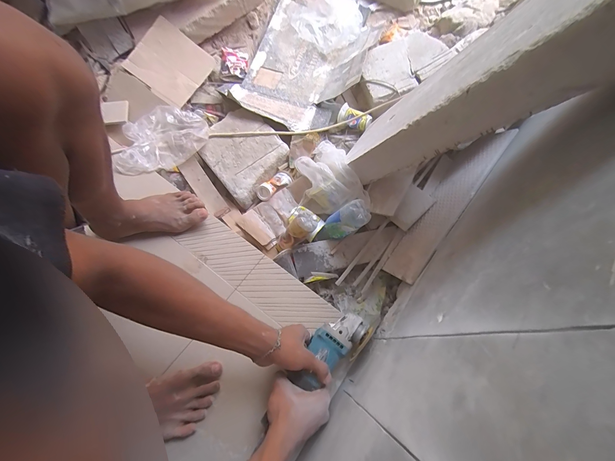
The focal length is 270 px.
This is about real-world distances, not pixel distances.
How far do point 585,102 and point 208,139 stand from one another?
2.417ft

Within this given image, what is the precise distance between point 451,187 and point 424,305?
1.086 ft

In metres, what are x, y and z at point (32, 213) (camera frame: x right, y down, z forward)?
(-0.221, -0.014, 0.215)

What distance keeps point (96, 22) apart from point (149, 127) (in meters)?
0.340

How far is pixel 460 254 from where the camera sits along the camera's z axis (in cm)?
40.8

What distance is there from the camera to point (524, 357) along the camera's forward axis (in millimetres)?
183

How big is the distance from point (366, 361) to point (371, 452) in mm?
214

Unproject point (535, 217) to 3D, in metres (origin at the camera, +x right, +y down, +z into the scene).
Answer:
(0.242, -0.013, 0.286)

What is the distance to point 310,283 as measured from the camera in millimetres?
676

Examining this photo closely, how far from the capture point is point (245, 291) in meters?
0.593

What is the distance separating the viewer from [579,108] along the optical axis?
0.352m

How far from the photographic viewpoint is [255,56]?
2.838 ft

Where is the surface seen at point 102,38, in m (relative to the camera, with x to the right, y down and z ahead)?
(-0.594, -0.557, 0.778)

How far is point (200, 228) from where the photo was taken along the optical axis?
2.118 ft

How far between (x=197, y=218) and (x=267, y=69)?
1.825 ft

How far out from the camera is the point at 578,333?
0.522 feet

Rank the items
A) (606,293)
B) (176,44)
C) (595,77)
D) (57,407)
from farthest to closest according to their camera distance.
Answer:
(176,44) > (57,407) > (595,77) > (606,293)

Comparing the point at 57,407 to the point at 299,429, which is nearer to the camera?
the point at 57,407

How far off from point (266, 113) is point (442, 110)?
1.736ft

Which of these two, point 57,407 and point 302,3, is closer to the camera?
point 57,407

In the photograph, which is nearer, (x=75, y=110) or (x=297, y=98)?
(x=75, y=110)

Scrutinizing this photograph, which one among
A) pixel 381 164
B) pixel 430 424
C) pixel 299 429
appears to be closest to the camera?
pixel 430 424

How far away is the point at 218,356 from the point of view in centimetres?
55.0
